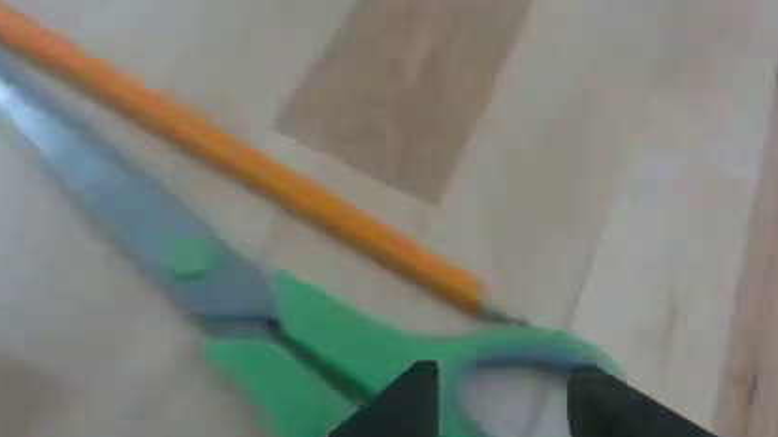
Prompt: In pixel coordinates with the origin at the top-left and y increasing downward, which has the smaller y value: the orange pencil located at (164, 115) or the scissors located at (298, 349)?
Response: the orange pencil

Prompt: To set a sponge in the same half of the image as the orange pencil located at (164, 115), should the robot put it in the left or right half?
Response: left

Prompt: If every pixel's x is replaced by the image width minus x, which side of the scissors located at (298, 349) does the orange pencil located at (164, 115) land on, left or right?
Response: right

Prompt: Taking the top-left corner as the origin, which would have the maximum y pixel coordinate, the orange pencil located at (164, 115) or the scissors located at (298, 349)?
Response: the scissors

